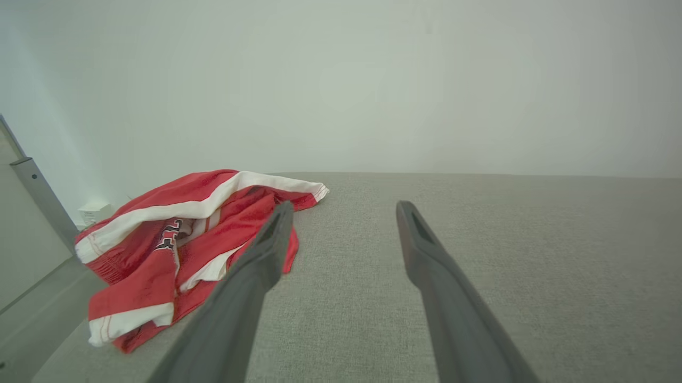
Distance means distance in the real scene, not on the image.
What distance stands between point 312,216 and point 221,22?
487 mm

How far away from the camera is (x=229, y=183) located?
0.312 meters

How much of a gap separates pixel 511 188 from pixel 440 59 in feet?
0.989

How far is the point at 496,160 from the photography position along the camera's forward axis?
2.020 ft

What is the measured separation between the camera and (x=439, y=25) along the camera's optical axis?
507 millimetres

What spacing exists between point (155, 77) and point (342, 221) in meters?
0.608

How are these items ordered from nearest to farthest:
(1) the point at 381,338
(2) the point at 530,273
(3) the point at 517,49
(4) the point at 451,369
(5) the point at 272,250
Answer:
(4) the point at 451,369
(5) the point at 272,250
(1) the point at 381,338
(2) the point at 530,273
(3) the point at 517,49

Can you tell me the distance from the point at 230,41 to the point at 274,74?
0.115m

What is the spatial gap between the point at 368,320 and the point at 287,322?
0.073 m

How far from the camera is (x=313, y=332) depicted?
22.3cm

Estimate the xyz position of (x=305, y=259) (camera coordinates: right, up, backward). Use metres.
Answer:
(-0.039, -0.084, -0.292)

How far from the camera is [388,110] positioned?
0.591 meters

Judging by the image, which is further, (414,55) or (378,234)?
(414,55)

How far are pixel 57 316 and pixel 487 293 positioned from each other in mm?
1074

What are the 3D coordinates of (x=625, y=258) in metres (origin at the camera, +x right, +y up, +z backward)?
(0.304, -0.077, -0.261)

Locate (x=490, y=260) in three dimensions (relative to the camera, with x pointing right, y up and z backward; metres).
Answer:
(0.157, -0.079, -0.269)

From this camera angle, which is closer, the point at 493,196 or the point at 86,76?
the point at 493,196

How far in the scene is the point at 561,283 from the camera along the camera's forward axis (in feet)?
0.791

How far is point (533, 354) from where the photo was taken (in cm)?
19.4

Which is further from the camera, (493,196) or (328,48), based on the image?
(328,48)

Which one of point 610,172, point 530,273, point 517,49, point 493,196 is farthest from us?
point 610,172

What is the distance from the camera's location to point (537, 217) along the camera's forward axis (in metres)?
0.329

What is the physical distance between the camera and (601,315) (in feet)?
0.697
